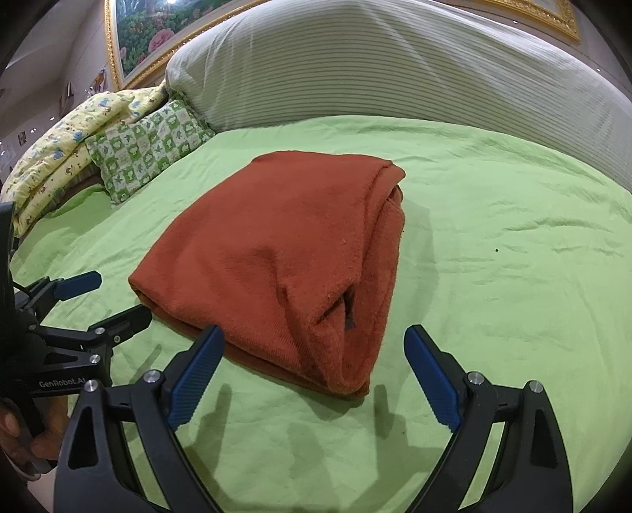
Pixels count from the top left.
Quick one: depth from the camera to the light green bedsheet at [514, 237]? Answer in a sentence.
Measured from the camera, the light green bedsheet at [514, 237] is 183 millimetres away.
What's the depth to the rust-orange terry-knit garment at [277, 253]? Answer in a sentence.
From where the picture was taken, the rust-orange terry-knit garment at [277, 253] is about 160 millimetres away.
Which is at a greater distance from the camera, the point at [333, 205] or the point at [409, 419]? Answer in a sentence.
Given the point at [333, 205] and the point at [409, 419], the farther one from the lens is the point at [333, 205].
